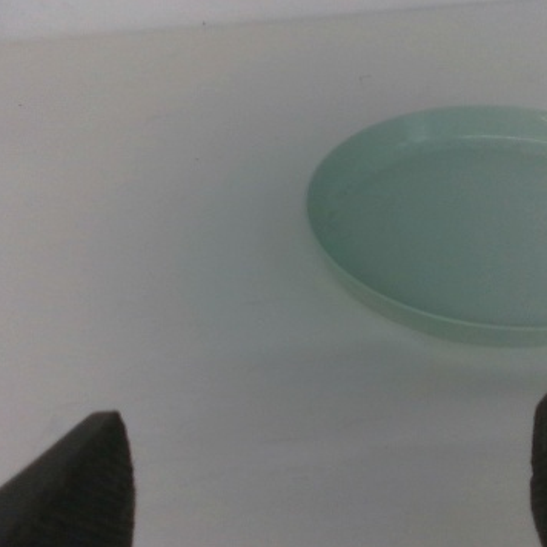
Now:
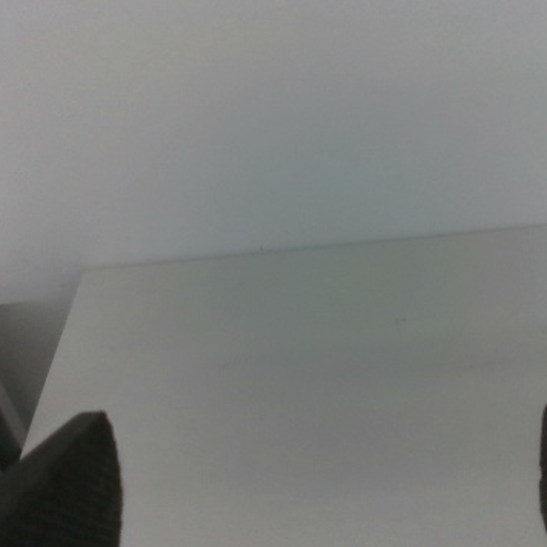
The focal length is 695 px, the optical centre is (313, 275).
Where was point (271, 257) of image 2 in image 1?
[215, 32]
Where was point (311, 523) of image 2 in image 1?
[251, 243]
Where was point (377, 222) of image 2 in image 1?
out of view
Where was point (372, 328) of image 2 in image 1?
[330, 83]
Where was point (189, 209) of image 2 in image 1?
out of view
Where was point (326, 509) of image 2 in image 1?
[270, 231]
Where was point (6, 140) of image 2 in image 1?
out of view
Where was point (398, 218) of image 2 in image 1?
out of view
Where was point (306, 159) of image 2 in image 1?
out of view
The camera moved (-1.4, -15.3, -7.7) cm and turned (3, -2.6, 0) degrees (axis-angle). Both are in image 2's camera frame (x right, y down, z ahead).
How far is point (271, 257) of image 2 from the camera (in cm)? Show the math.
In image 1: (215, 32)
Lens distortion: small
With the camera's turn undone = (215, 32) rotated by (-3, 2.6, 0) degrees = (248, 73)
Disparity in y = 73 - 257 = -184 px
Pixels from centre = 73 - 275 = -202 px
Depth = (focal length × move down - pixels from centre × move ahead) / disparity = (695 × (-15.3) - (-202) × (-7.7)) / (-184) = (-10633.5 - 1555.4) / (-184) = -12188.9 / (-184) = 66.2 cm
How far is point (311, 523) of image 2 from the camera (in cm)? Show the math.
In image 1: (251, 243)
Lens distortion: small
With the camera's turn undone = (251, 243) rotated by (-3, 2.6, 0) degrees = (283, 279)
Disparity in y = 279 - 523 = -244 px
Pixels from centre = 279 - 275 = 4 px
Depth = (focal length × move down - pixels from centre × move ahead) / disparity = (695 × (-15.3) - 4 × (-7.7)) / (-244) = (-10633.5 - (-30.8)) / (-244) = -10602.7 / (-244) = 43.5 cm
